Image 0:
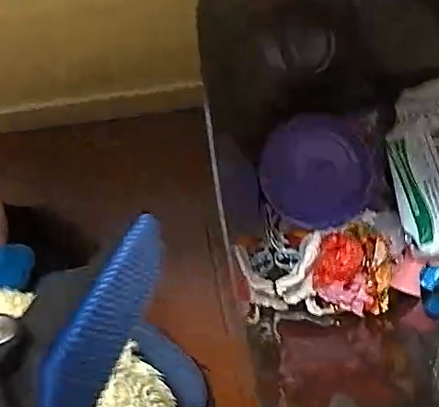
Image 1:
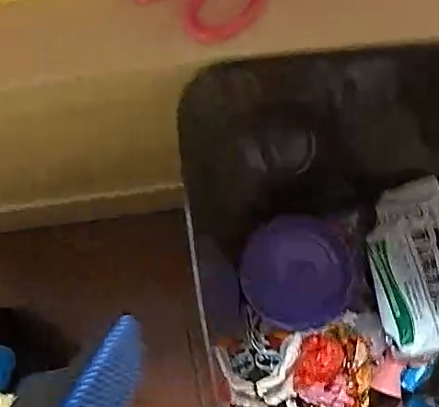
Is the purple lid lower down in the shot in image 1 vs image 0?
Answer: yes
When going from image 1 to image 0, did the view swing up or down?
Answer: down
